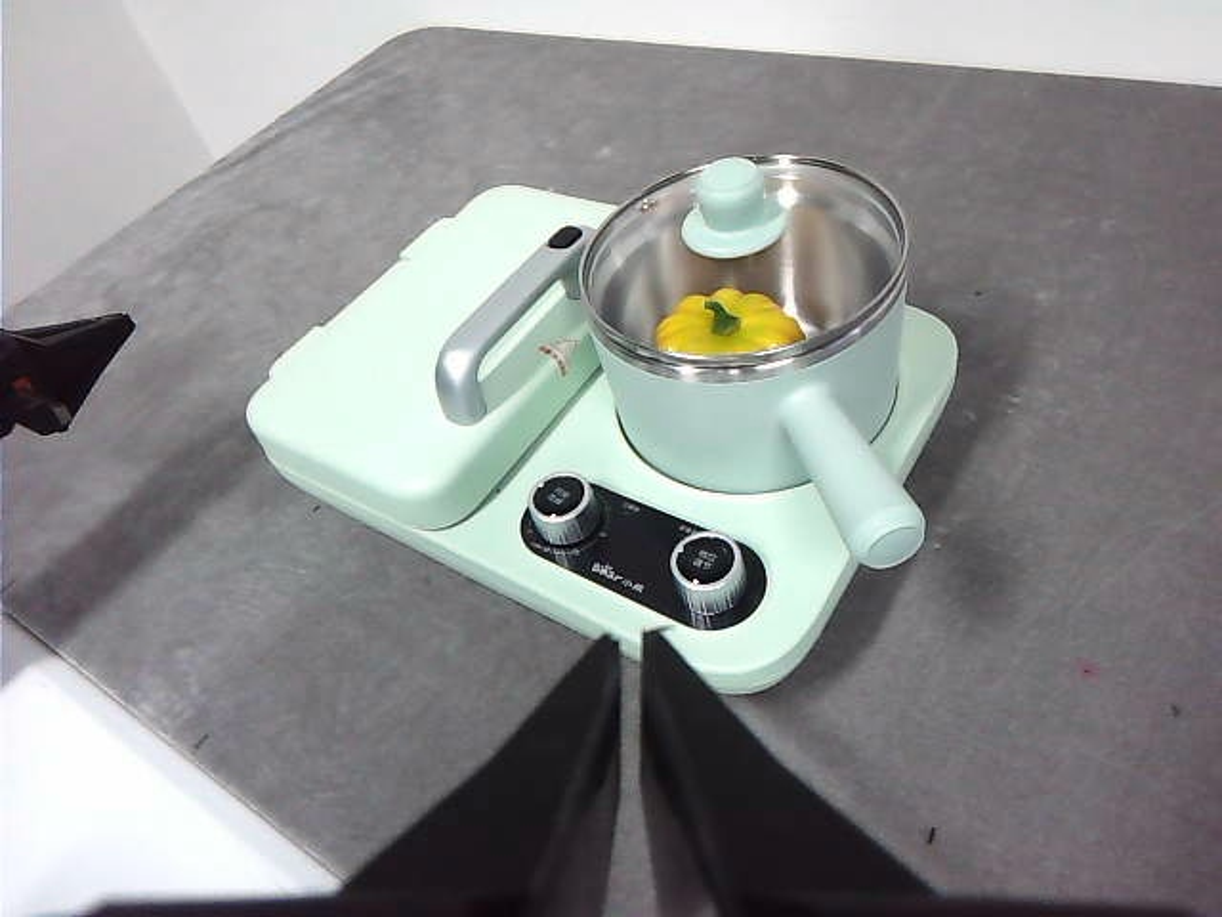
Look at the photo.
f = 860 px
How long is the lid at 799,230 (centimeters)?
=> 14.9 centimetres
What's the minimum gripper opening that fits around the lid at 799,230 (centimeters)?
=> 10.1 centimetres
